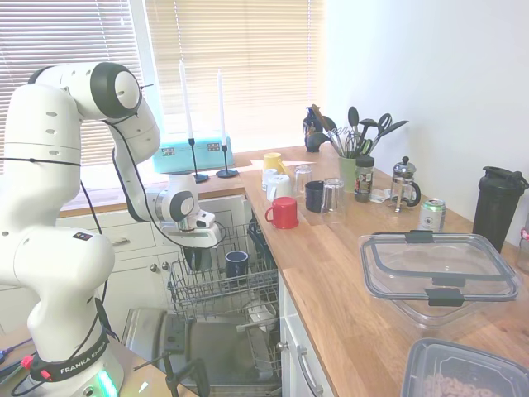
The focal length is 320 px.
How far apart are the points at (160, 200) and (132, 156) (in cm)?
16.5
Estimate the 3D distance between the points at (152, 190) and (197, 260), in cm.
30.3
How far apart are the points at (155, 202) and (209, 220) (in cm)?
18.6
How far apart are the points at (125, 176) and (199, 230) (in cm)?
29.5
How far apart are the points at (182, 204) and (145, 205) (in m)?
0.11
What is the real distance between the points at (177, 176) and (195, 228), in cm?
18.0
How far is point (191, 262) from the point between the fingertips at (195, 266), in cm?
2.6
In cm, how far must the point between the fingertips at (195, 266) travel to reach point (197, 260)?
3.6
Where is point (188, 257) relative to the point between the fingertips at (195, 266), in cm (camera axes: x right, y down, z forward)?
-1.8, -3.6, -2.2
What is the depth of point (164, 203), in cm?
90.8
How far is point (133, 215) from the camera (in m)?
0.93
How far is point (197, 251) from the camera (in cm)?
109.3
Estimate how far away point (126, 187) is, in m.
0.89
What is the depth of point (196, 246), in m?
1.08
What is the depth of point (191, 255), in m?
1.11
